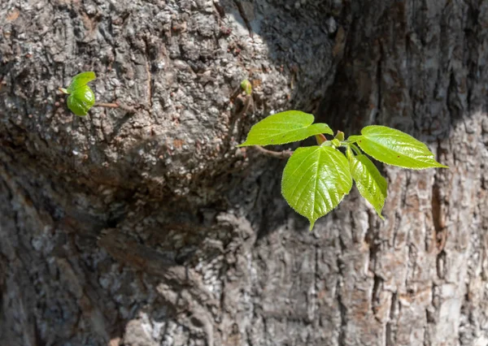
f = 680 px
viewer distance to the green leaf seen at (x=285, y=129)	0.354 m
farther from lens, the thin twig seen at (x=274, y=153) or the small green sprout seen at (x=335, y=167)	the thin twig
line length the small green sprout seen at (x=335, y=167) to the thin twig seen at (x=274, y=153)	0.124 m
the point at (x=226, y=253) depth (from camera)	0.493 m
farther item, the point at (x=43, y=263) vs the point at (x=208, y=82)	the point at (x=43, y=263)
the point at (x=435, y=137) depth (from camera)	0.465 m
